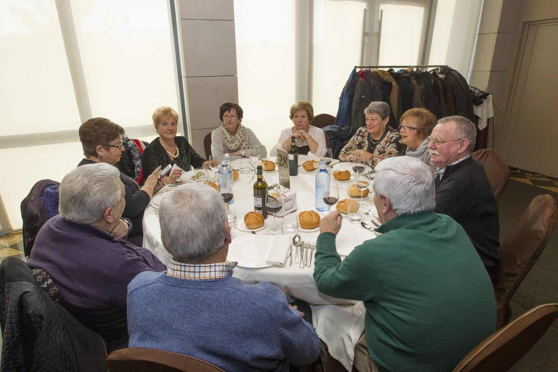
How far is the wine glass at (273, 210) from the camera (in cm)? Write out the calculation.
Edges: (275, 197), (271, 233)
Real size parallel to the image plane ≈ 19.9 cm
Apparent size = √((275 − 271)² + (233 − 197)²) = 36 px
Focal length ≈ 330 px
Distance from the camera = focal length × real size / apparent size = 330 × 19.9 / 36 = 182.4 cm
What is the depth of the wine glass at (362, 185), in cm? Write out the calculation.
Edges: (356, 166), (364, 196)
Real size parallel to the image plane ≈ 19.5 cm
Apparent size = √((364 − 356)² + (196 − 166)²) = 31 px
Distance from the camera = focal length × real size / apparent size = 330 × 19.5 / 31 = 207.6 cm
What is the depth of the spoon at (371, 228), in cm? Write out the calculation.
Edges: (360, 222), (380, 234)
Real size parallel to the image plane ≈ 12.8 cm
Apparent size = √((380 − 360)² + (234 − 222)²) = 23 px
Distance from the camera = focal length × real size / apparent size = 330 × 12.8 / 23 = 183.7 cm
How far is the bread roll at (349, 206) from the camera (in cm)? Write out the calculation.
Edges: (336, 208), (359, 204)
Real size parallel to the image plane ≈ 14.2 cm
Apparent size = √((359 − 336)² + (208 − 204)²) = 23 px
Distance from the camera = focal length × real size / apparent size = 330 × 14.2 / 23 = 203.7 cm
